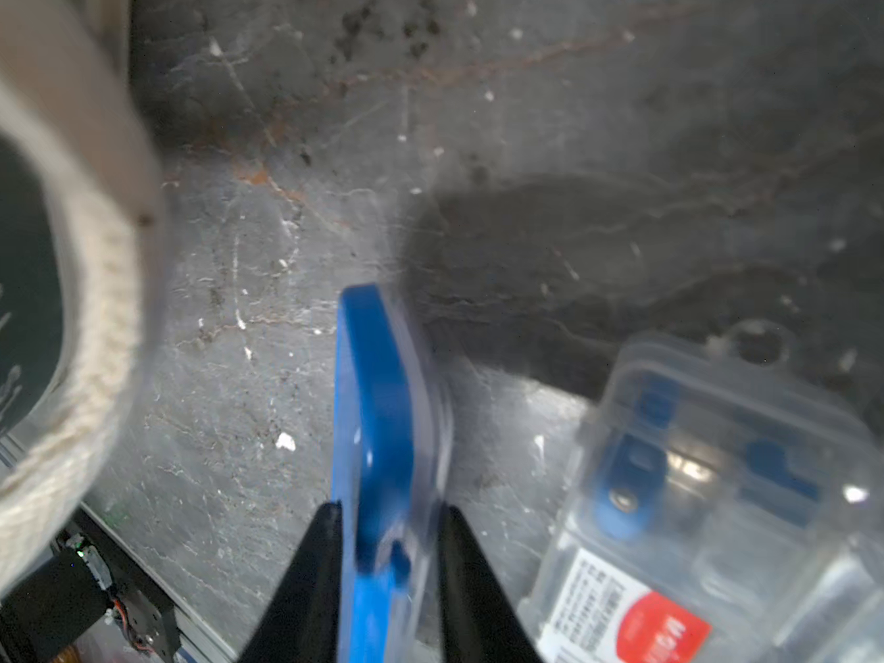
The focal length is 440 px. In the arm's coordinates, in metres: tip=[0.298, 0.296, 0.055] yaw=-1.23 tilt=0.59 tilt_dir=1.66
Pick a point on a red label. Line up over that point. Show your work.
Red label: at (647, 623)
Where the gripper would land: (403, 524)
Error right in the picture ≈ 0.048 m
Error up in the picture ≈ -0.024 m
Picture right, in the arm's axes = (cos(yaw), sin(yaw)) = (cos(-1.23), sin(-1.23)) = (0.334, -0.942)
Picture up, in the arm's axes = (-sin(yaw), cos(yaw)) = (0.942, 0.334)
Move = error right × picture right + error up × picture up = 0.048 × (0.334, -0.942) + (-0.024) × (0.942, 0.334) = (-0.007, -0.053) m
Goal = tip + move = (0.298, 0.296) + (-0.007, -0.053) = (0.291, 0.243) m
Distance to move = √((-0.007)² + (-0.053)²) = 0.053 m
Lined up before the move (within 0.02 m)? 0.053 ≥ 0.02, so no
